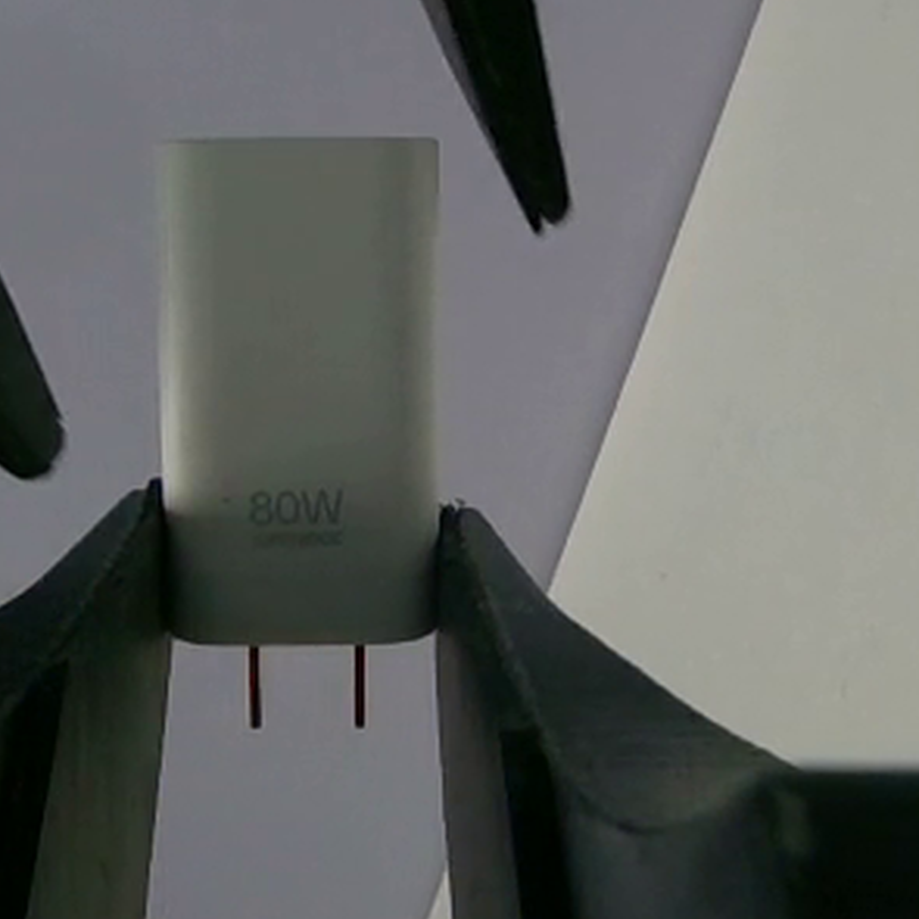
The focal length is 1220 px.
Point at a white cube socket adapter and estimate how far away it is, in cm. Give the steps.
Location: (294, 241)
Edge pixels: (299, 141), (299, 643)
Span in the image = 643 - 141 = 502 px
Actual span ≈ 5.4 cm
Depth = focal length * actual span / span in the image = 1220 * 5.4 / 502 = 13.1 cm
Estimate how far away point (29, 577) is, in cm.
70.0
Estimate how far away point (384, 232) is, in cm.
13.0
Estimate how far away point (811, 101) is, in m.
0.551
